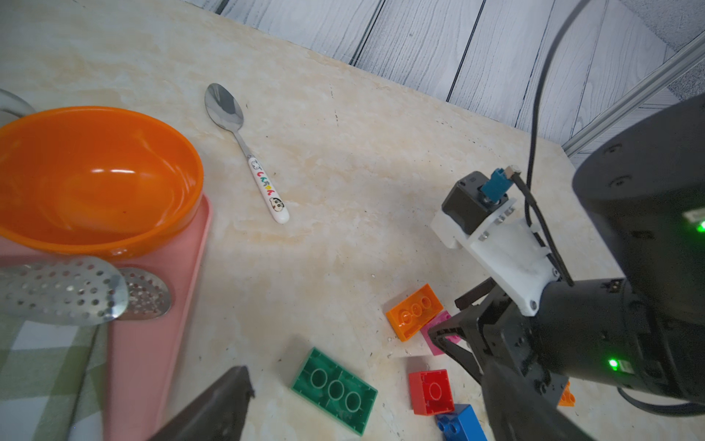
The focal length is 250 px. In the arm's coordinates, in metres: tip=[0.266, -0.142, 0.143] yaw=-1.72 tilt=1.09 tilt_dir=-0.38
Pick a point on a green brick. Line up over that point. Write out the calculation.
Green brick: pixel (324, 383)
Spot straight below the gripper: (297, 389)
Offset right in the picture ≈ 0.019 m
Offset up in the picture ≈ 0.004 m
Picture right, in the arm's axes = (cos(yaw), sin(yaw)) = (cos(-1.72), sin(-1.72)) = (-0.149, -0.989)
Picture up, in the arm's axes = (-sin(yaw), cos(yaw)) = (0.989, -0.149)
Move = offset right × picture right + offset up × picture up = 0.019 × (-0.149, -0.989) + 0.004 × (0.989, -0.149) = (0.001, -0.019) m
Goal = tip + move = (0.266, -0.142) + (0.001, -0.019) = (0.267, -0.161) m
Distance to move = √(0.001² + (-0.019)²) = 0.019 m
Lined up before moving (within 0.02 m)? 0.019 < 0.02, so yes
